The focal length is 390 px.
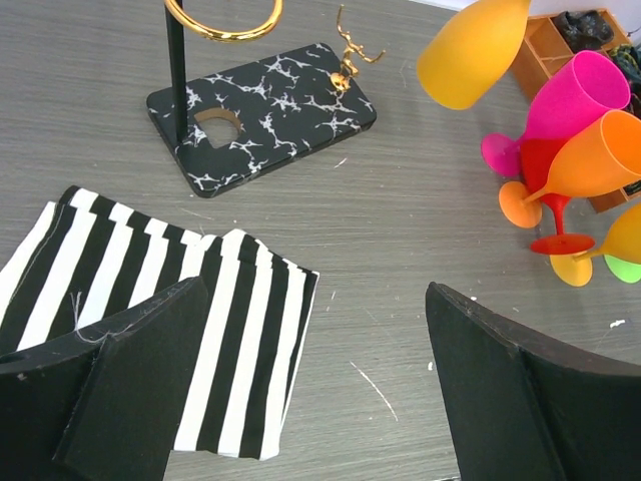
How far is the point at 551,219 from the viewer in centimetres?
57.6

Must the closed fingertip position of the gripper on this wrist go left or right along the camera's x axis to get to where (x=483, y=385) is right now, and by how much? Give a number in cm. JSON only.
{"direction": "right", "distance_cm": 4.3}

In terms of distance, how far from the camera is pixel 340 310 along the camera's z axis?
43.9 cm

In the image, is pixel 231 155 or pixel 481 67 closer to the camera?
pixel 481 67

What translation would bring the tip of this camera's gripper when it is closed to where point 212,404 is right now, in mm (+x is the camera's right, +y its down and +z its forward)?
(-98, 133, 213)

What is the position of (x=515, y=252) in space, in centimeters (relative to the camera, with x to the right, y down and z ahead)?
(26.8, 1.4, 53.7)

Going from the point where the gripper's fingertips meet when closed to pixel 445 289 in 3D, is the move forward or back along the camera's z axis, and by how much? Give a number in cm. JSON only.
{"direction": "back", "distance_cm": 1.8}

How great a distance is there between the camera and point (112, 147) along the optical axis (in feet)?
1.406

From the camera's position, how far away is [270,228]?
449 millimetres

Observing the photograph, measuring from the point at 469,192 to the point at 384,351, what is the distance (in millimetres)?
260

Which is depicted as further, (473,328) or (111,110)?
(111,110)

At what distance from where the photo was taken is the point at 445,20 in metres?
0.663

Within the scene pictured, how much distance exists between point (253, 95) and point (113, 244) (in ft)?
0.785

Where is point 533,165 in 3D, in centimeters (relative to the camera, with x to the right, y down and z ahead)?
(30.0, -10.8, 54.9)

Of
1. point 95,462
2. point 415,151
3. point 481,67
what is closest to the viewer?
point 95,462

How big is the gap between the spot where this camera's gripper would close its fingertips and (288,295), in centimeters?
26.7

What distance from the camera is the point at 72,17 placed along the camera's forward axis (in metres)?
0.469

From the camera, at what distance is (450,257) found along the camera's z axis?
50.4cm

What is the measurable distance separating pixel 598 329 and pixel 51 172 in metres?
0.699

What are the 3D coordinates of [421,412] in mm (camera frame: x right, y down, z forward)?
(110, 186, 426)

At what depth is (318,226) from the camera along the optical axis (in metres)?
0.466

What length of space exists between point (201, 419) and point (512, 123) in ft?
1.985

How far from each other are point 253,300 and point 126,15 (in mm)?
398

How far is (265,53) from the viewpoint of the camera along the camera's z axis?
53.1cm

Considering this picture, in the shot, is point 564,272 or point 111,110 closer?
point 111,110

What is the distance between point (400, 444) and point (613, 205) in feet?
1.575

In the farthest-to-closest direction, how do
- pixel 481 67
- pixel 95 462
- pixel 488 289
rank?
pixel 488 289, pixel 481 67, pixel 95 462
